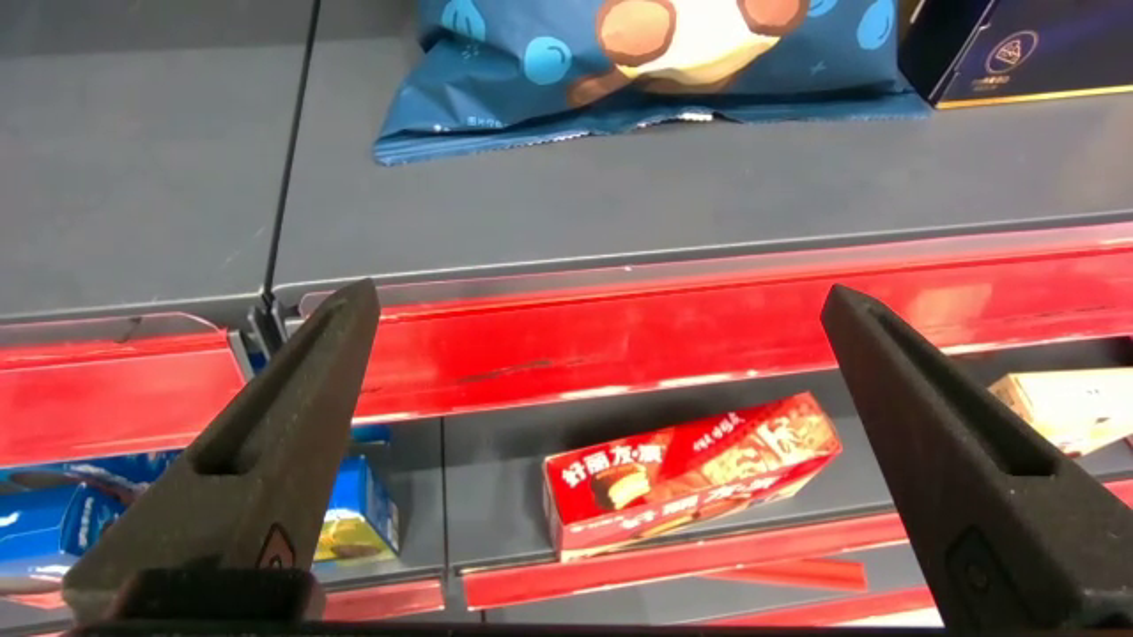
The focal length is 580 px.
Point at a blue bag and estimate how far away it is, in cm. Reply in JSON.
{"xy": [618, 52], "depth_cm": 17.7}
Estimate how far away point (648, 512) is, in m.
0.454
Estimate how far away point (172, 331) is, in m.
0.168
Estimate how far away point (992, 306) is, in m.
0.203
